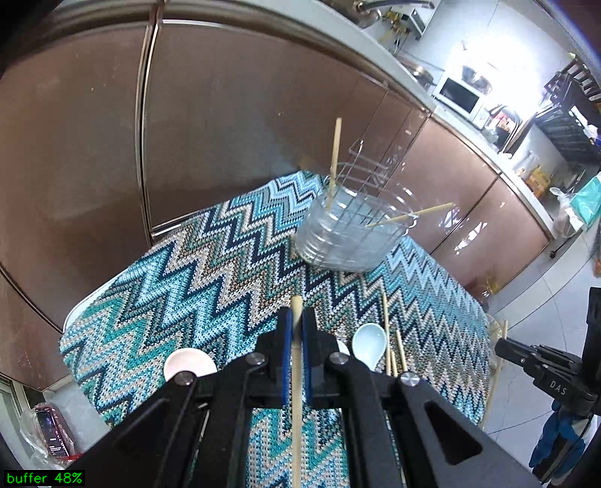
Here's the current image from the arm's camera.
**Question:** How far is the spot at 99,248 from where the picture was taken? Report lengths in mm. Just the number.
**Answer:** 244

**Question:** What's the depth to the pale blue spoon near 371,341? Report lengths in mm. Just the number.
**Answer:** 259

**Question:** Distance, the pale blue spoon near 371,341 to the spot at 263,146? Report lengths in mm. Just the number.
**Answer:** 342

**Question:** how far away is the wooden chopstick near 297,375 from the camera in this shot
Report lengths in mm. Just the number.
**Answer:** 116

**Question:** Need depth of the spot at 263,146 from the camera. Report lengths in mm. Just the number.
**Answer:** 360

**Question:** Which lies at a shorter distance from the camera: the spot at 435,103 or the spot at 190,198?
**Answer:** spot at 190,198

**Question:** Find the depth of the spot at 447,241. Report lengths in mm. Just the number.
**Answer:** 1032

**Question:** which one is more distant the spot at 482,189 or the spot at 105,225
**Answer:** spot at 482,189

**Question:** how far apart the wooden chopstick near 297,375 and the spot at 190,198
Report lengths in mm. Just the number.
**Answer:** 312

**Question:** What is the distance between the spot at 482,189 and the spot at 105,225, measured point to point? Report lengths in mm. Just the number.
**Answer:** 1301

